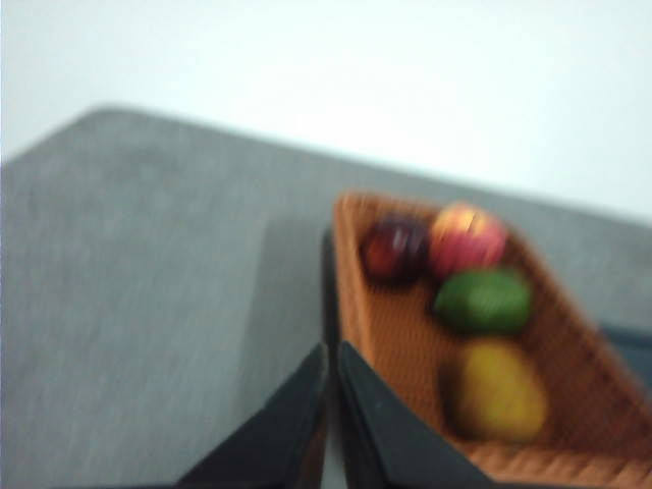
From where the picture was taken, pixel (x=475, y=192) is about 0.751 m away.
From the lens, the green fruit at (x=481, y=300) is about 0.362 m away.
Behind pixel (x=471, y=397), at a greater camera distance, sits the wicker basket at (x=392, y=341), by 0.088 m.
